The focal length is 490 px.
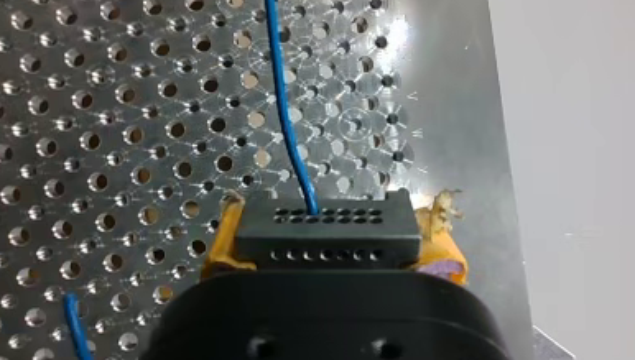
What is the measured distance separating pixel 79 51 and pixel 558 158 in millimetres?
279

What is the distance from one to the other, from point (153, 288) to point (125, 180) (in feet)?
0.183

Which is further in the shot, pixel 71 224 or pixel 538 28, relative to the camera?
pixel 538 28

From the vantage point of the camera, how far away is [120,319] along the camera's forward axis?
247 mm

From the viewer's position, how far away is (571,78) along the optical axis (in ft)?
1.009

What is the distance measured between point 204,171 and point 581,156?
23.2 cm

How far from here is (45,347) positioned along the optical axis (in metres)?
0.242

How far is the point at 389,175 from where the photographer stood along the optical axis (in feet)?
0.879

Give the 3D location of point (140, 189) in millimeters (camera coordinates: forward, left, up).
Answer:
(248, 87, -5)

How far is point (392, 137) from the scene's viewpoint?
0.893 feet

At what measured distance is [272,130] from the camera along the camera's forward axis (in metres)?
0.256

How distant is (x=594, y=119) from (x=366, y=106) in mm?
153

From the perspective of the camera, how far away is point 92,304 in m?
0.245

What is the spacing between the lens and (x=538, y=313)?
31.4cm

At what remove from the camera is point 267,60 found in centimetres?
26.0

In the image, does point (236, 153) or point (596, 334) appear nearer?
point (236, 153)

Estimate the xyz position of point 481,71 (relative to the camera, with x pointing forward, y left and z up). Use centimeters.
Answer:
(28.3, -9.3, 6.2)

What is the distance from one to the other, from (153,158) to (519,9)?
0.229 meters

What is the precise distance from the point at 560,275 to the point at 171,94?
261 millimetres

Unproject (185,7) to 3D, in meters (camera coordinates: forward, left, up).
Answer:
(0.259, 0.067, 0.088)

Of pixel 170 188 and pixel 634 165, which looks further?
pixel 634 165
